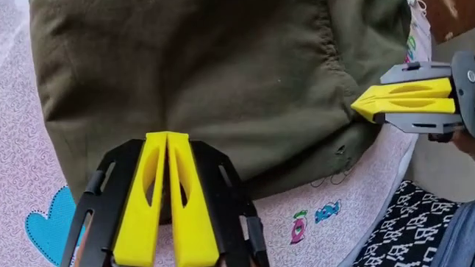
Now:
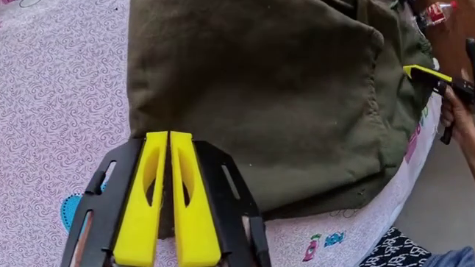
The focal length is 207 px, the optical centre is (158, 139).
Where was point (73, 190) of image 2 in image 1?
[30, 208]
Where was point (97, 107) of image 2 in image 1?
[33, 132]
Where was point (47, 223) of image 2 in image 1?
[18, 241]
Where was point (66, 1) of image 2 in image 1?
out of view
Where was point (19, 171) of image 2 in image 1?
out of view
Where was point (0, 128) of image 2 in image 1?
out of view
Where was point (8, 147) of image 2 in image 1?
out of view
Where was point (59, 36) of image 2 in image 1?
out of view
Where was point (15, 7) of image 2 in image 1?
out of view
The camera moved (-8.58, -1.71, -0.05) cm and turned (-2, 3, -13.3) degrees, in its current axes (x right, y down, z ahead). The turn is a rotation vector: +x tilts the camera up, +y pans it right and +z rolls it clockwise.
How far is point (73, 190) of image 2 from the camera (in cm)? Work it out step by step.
Match in image 1: (30, 208)
Lens distortion: too large to triangulate
Estimated depth ≈ 20.2 cm
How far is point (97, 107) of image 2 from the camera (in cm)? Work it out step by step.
Match in image 1: (33, 132)
Lens distortion: too large to triangulate
Estimated depth ≈ 20.5 cm
